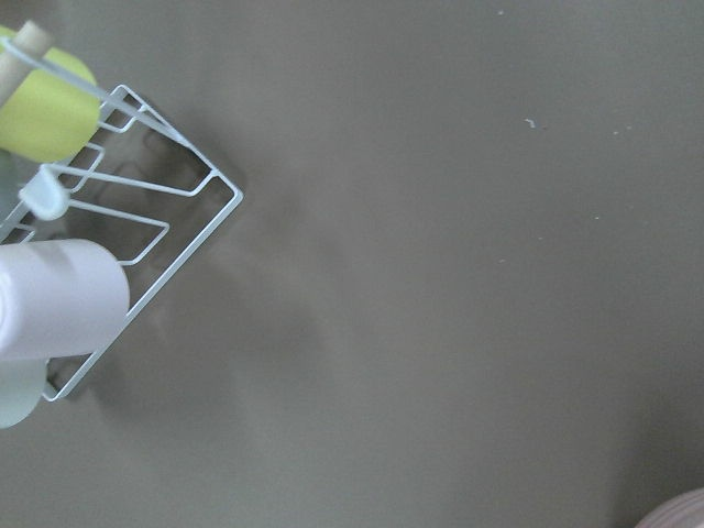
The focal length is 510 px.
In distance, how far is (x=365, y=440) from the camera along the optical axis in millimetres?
387

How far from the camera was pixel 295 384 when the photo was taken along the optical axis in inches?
15.48

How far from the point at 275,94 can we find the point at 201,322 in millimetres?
188

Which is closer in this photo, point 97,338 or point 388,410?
point 97,338

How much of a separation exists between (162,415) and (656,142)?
425 mm

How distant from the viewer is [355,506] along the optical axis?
0.387 meters

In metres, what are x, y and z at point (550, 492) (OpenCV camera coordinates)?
(0.144, 0.164, 0.372)

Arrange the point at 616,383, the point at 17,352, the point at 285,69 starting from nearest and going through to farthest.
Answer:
the point at 17,352
the point at 616,383
the point at 285,69

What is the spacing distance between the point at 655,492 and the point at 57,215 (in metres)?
0.420

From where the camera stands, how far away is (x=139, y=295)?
0.406 meters

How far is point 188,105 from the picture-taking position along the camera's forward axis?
40.5 cm

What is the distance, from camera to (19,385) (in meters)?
0.304

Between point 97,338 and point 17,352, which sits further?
point 97,338

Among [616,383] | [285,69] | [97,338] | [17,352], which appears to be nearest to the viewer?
[17,352]

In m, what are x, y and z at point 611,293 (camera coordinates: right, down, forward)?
(0.187, 0.019, 0.370)

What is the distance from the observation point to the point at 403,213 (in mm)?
386

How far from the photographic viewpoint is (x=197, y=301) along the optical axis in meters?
0.402

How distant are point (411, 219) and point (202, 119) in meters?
0.183

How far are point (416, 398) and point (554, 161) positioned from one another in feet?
0.667

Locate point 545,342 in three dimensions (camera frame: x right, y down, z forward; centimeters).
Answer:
(14.1, 5.5, 37.4)

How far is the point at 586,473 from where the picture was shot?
0.370 meters

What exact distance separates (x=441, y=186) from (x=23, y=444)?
39.5 cm
